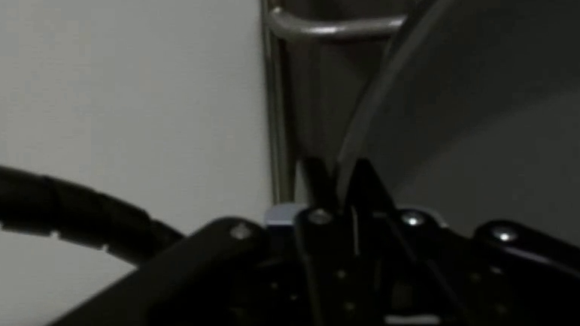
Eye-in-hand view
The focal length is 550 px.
Input: closer one? point (430, 157) / point (277, 120)
Output: point (430, 157)
Input: Who is nearer to the camera, point (121, 296) or point (167, 54)?
Output: point (121, 296)
Input: Let me know the depth of point (208, 88).
Output: ~0.215 meters
